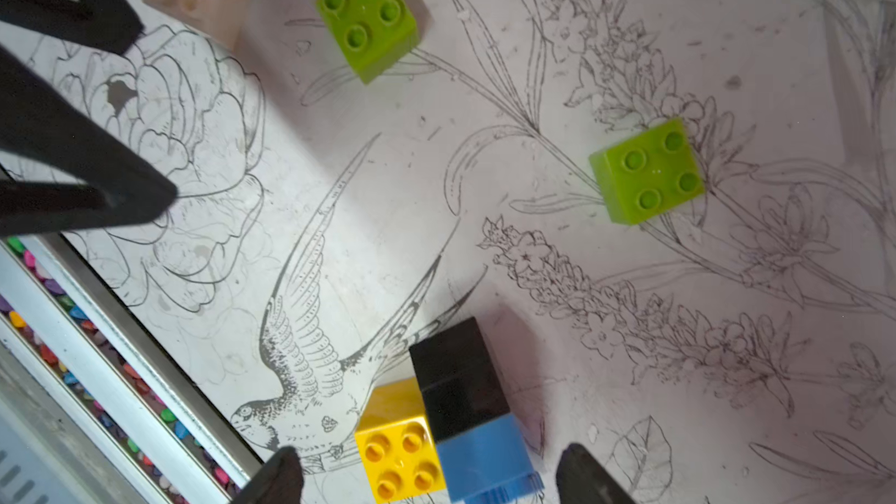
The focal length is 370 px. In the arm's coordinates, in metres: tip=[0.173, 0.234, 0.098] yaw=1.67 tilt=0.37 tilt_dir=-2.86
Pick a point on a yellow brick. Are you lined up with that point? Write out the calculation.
Yellow brick: at (392, 434)
Going straight down, the gripper lands at: (441, 378)
Gap right in the image ≈ -0.019 m
Gap up in the image ≈ -0.023 m
Image right, in the arm's axes = (cos(yaw), sin(yaw)) = (cos(1.67), sin(1.67)) = (-0.099, 0.995)
Image up, in the arm's axes = (-sin(yaw), cos(yaw)) = (-0.995, -0.099)
Move = gap right × image right + gap up × image up = -0.019 × (-0.099, 0.995) + (-0.023) × (-0.995, -0.099) = (0.025, -0.017) m
New position = tip + move = (0.173, 0.234) + (0.025, -0.017) = (0.198, 0.217) m
Length of the move = √(0.025² + (-0.017)²) = 0.030 m
Lined up (within 0.02 m)? 0.030 ≥ 0.02, so no
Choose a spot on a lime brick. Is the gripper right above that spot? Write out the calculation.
Lime brick: at (645, 173)
Going straight down, the gripper lands at: (441, 378)
Gap right in the image ≈ 0.082 m
Gap up in the image ≈ 0.076 m
Image right, in the arm's axes = (cos(yaw), sin(yaw)) = (cos(1.67), sin(1.67)) = (-0.099, 0.995)
Image up, in the arm's axes = (-sin(yaw), cos(yaw)) = (-0.995, -0.099)
Move = gap right × image right + gap up × image up = 0.082 × (-0.099, 0.995) + 0.076 × (-0.995, -0.099) = (-0.084, 0.074) m
New position = tip + move = (0.173, 0.234) + (-0.084, 0.074) = (0.089, 0.308) m
Length of the move = √((-0.084)² + 0.074²) = 0.112 m
Lined up (within 0.02 m)? 0.112 ≥ 0.02, so no
